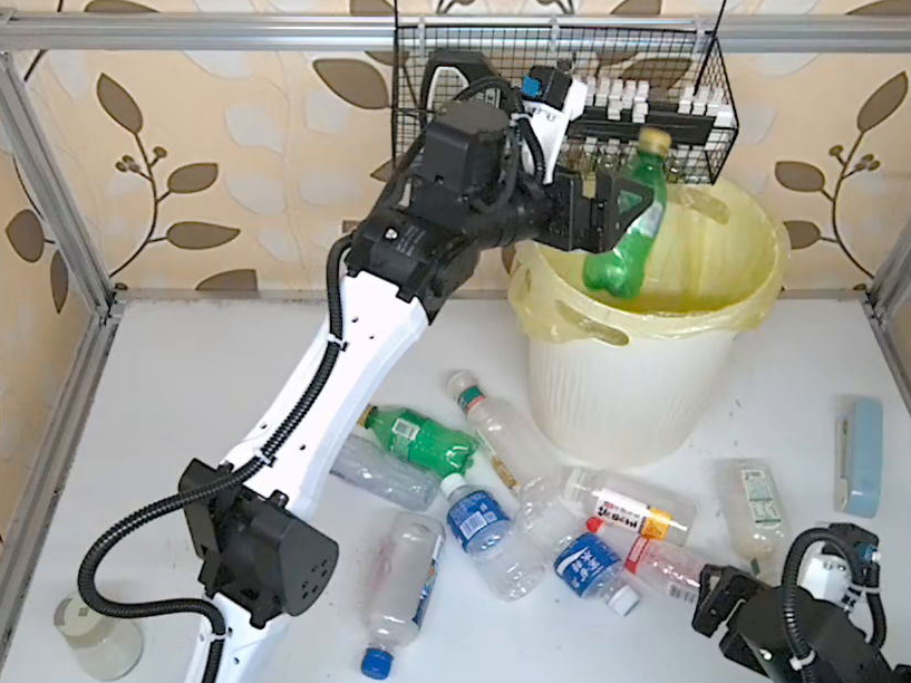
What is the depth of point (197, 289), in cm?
126.8
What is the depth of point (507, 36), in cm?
91.8
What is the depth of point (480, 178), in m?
0.633
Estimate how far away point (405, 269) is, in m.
0.602
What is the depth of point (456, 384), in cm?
107.8
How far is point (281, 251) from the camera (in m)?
1.201
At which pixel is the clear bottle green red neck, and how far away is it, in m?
(504, 439), 1.026 m
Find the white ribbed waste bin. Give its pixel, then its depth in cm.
(632, 394), 91.6 cm
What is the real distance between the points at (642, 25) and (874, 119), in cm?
35.1
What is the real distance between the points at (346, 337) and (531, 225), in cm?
20.6
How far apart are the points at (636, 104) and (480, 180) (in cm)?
28.6
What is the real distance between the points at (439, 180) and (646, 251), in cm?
28.0
